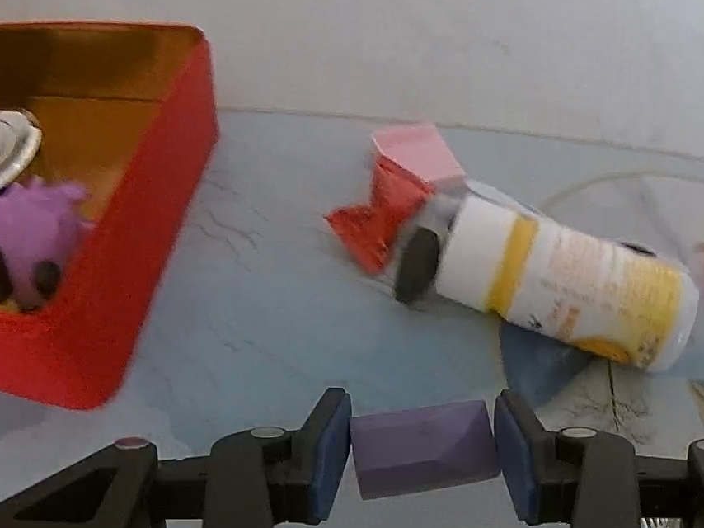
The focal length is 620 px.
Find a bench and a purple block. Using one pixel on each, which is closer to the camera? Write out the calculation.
Bench: pixel (509, 37), depth ≈ 42.6 cm
Purple block: pixel (425, 448), depth ≈ 14.0 cm
Depths: 14.0 < 42.6
Closer: purple block
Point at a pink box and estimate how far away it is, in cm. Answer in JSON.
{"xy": [416, 142], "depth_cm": 33.2}
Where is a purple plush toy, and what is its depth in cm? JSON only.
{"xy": [30, 241], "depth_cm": 20.5}
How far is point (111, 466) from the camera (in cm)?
8.6
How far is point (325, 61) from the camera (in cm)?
38.0
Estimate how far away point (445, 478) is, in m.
0.138
